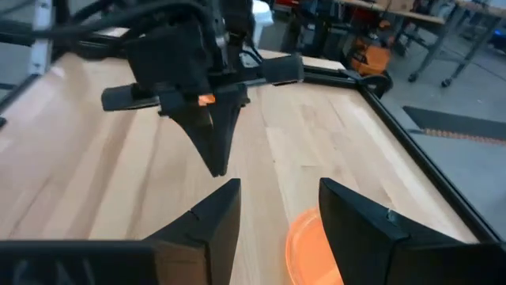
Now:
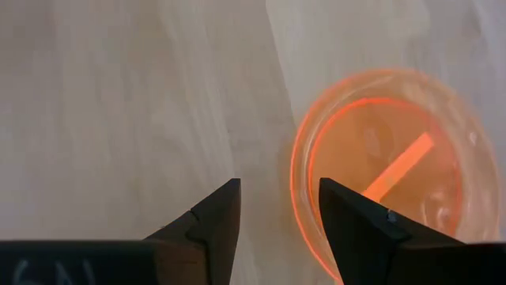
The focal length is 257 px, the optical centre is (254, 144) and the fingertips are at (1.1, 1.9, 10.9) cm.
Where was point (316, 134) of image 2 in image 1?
[299, 237]
